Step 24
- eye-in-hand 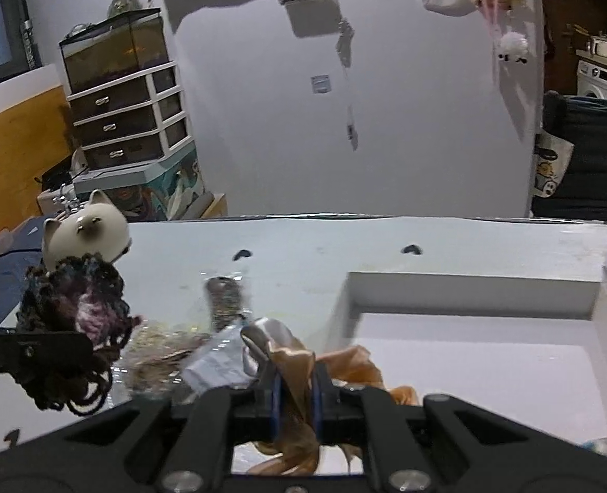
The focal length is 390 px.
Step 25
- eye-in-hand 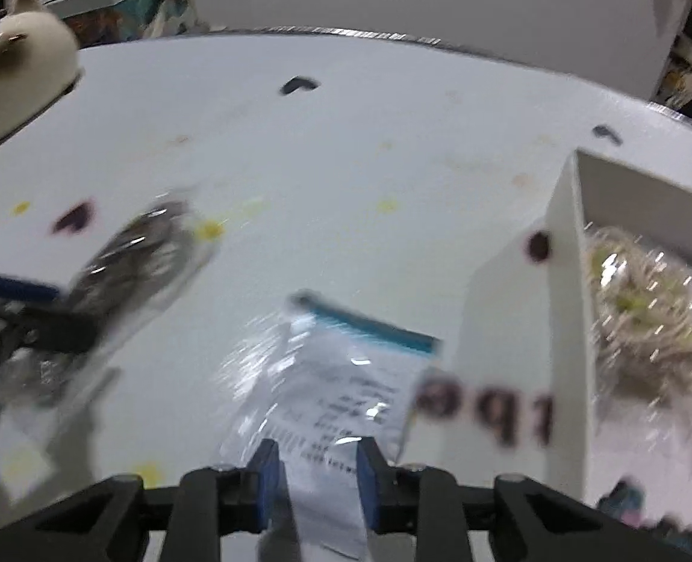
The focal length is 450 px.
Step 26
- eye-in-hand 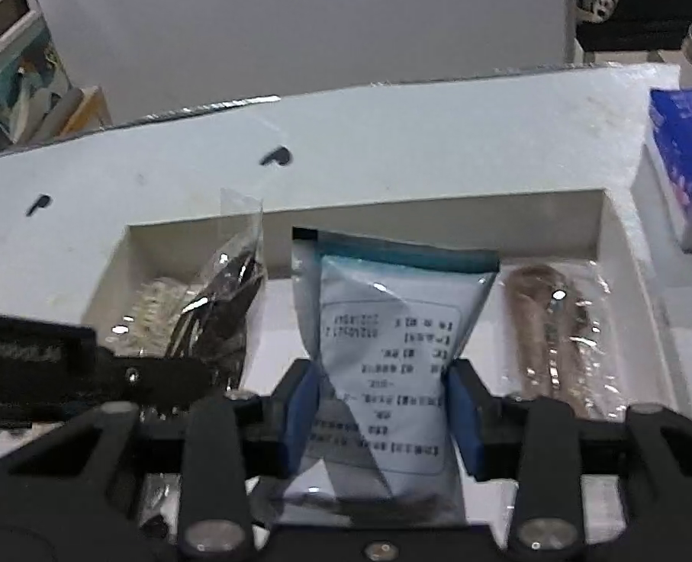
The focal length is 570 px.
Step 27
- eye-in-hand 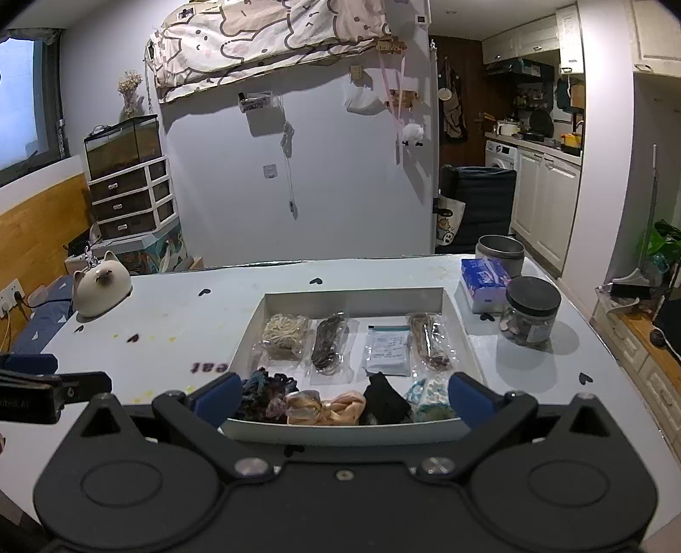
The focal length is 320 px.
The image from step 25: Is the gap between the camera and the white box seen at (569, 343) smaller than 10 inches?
yes
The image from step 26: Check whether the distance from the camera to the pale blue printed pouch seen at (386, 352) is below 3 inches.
no
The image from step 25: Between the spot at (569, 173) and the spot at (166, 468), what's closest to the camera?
spot at (166, 468)
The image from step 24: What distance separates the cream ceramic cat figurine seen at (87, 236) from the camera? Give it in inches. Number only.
23.8
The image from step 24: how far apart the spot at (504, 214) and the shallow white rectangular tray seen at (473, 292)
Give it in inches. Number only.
37.5
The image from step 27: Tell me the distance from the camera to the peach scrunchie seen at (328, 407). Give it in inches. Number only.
14.1
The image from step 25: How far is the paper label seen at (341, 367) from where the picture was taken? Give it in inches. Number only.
7.7
